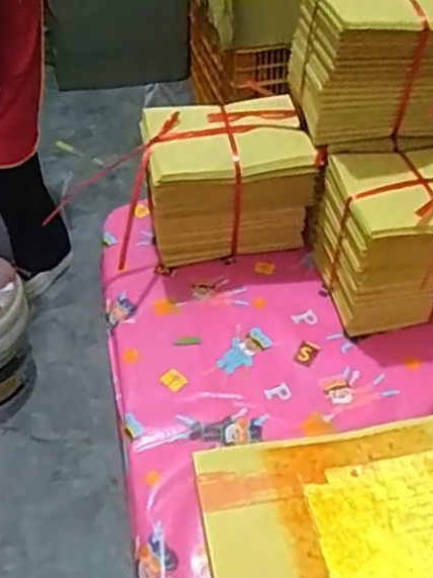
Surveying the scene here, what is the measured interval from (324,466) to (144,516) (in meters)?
0.141

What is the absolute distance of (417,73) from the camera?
60.4 centimetres

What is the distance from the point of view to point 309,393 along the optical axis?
604mm

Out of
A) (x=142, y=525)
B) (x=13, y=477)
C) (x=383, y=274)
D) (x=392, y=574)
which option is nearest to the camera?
(x=392, y=574)

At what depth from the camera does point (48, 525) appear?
131.8 cm

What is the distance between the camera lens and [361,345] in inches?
25.20

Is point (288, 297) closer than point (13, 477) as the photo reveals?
Yes

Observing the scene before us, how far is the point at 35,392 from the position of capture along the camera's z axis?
1.544 m

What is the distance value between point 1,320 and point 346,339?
85.9 centimetres

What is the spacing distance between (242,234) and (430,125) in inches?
8.49

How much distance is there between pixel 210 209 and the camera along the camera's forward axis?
65.8 cm

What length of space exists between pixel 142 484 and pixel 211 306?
0.630 ft

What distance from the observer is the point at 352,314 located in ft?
2.069

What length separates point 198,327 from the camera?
2.134 feet

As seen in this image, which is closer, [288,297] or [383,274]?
[383,274]

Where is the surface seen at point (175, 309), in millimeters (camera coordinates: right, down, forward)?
(-41, 20, 668)

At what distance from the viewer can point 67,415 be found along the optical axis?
1486mm

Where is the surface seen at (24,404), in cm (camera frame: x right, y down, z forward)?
(-42.2, 25.1, 149.8)

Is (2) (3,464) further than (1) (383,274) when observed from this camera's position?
Yes

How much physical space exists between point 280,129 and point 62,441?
98.9 cm

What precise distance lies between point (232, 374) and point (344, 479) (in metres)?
0.142

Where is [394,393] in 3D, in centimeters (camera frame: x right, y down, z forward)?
(15.5, 9.0, 59.8)

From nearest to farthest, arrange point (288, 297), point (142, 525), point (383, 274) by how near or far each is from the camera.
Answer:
point (142, 525) → point (383, 274) → point (288, 297)
